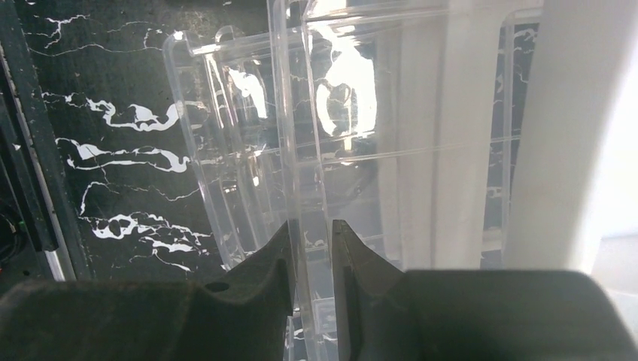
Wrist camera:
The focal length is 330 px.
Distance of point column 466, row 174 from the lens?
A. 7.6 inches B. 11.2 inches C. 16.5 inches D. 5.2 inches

B. 11.2 inches

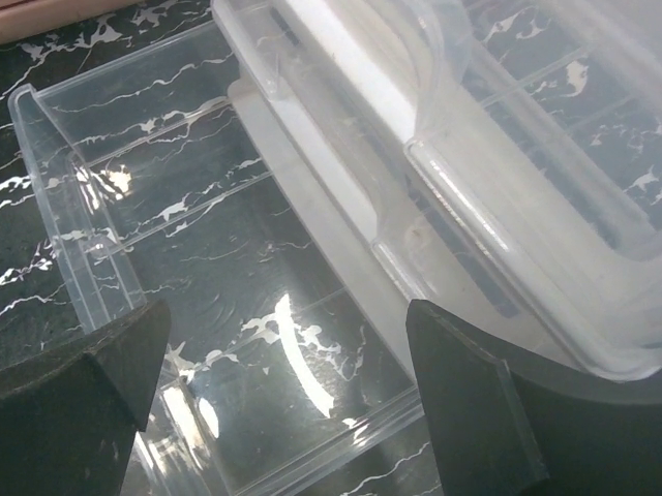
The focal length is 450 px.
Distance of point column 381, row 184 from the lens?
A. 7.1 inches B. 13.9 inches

A. 7.1 inches

